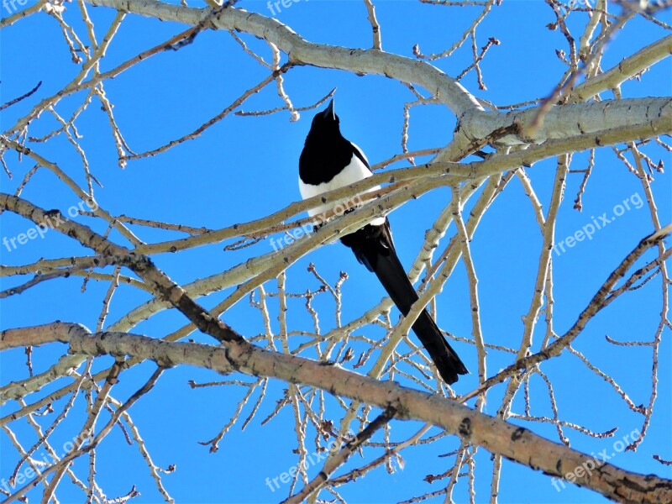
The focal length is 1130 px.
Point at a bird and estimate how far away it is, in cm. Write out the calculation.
Location: (370, 238)
Endpoints: (312, 124), (453, 381)
Span in the image = sqrt((453 - 312)^2 + (381 - 124)^2) = 293 px
Actual span ≈ 38.0 cm
Distance = focal length * actual span / span in the image = 1130 * 38.0 / 293 = 146.6 cm
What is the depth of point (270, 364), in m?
0.84
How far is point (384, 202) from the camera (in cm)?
97.8
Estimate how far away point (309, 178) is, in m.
1.51
